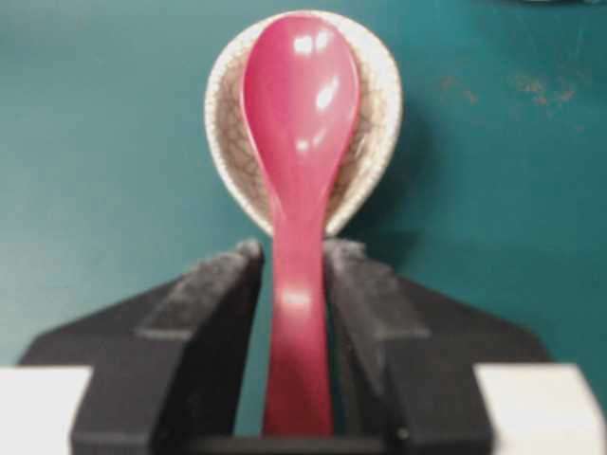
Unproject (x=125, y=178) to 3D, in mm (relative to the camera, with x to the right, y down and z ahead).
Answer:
(-62, -21, 220)

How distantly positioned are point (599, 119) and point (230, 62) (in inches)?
5.31

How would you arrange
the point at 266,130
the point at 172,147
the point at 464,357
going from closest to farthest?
the point at 464,357, the point at 266,130, the point at 172,147

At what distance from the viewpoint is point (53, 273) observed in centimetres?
20.2

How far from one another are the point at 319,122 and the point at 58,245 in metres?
0.097

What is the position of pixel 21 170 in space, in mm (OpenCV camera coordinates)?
(-101, -24, 224)

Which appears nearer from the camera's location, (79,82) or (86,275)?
(86,275)

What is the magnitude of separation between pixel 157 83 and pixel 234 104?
0.177 ft

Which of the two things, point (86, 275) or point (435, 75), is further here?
point (435, 75)

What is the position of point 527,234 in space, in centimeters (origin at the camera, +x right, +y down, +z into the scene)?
(7.5, -0.1, 20.2)

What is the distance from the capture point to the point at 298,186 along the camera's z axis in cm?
18.4

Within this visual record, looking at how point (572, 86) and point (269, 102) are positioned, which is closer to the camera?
point (269, 102)

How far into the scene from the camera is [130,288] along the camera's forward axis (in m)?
0.198

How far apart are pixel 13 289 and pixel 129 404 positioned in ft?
0.470

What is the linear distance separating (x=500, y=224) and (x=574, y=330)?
0.134 ft

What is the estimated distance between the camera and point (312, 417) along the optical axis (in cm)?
15.3

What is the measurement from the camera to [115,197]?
216mm

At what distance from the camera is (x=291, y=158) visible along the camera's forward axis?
19.0cm

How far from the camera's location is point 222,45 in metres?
0.252

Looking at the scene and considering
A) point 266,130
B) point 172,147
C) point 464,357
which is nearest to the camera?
point 464,357

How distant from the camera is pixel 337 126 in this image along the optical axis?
7.62 inches

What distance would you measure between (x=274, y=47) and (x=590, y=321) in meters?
0.131

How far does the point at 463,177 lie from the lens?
21.4cm
